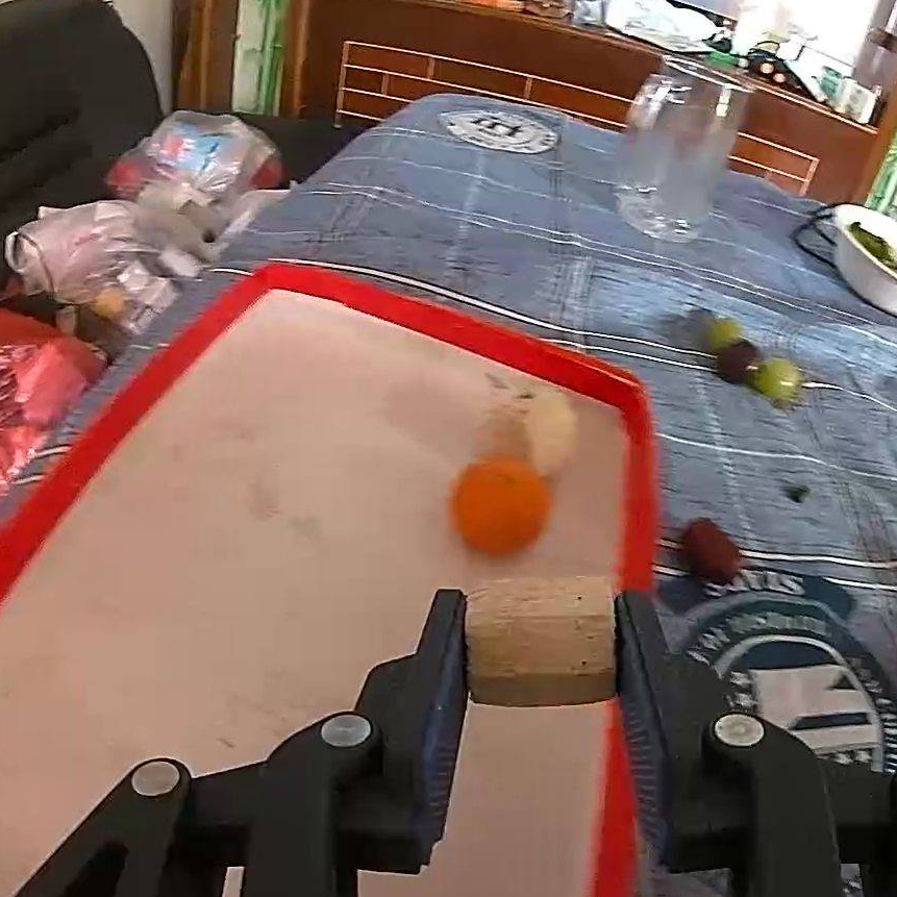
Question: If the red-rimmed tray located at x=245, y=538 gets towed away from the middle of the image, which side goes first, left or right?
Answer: Left

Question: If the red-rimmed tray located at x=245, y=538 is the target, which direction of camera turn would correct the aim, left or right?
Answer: Left

